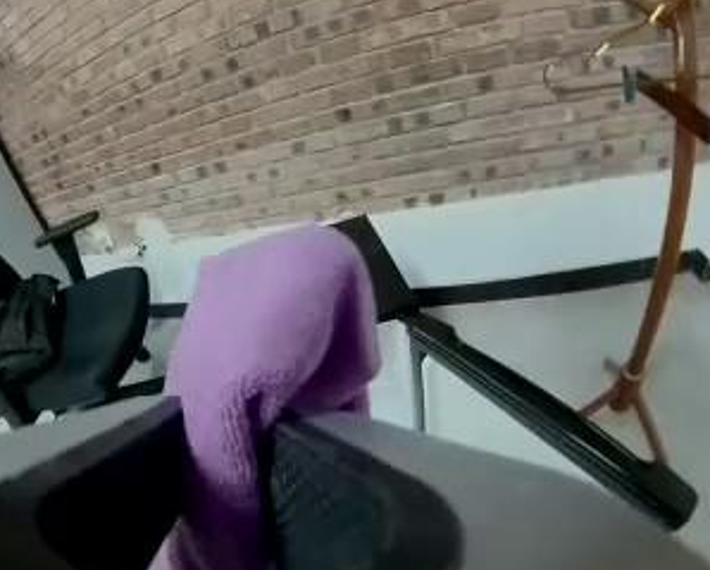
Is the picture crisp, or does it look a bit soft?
It looks rather soft, with fine details blurred.
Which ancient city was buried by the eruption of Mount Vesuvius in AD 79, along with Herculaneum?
Pompeii
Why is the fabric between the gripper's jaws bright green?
It isn't green; the fabric held in the jaws is purple.
In this photo, does the cloth @ <263, 325> lie less than 20 cm from the point the shot was taken from?
yes
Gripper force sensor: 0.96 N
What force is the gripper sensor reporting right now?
0.96 N
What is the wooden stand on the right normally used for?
It looks like a coat stand, which is normally used for hanging up coats and other clothes.
